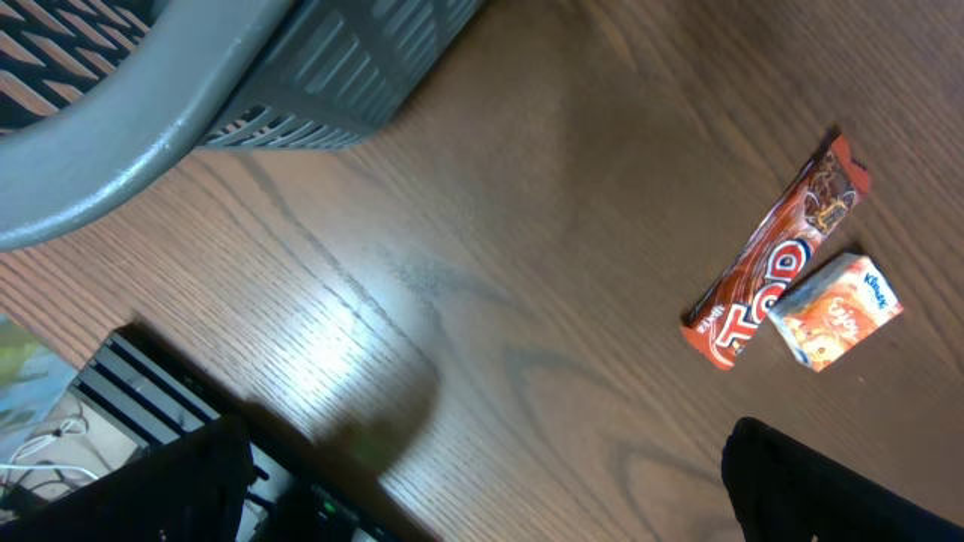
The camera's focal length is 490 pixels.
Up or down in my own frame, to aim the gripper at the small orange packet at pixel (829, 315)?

Down

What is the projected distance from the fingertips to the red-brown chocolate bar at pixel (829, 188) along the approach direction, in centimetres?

25.7 cm

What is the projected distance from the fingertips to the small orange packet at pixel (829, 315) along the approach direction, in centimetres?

21.7 cm

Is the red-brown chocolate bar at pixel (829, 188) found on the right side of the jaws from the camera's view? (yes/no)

Yes

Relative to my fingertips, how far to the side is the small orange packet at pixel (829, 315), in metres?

0.237 m to the right

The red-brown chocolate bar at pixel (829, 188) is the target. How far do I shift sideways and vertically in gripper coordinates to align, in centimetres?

23.8 cm to the right and 2.4 cm down

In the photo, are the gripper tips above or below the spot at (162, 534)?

Above

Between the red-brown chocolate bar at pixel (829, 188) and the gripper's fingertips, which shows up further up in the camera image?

The red-brown chocolate bar at pixel (829, 188)

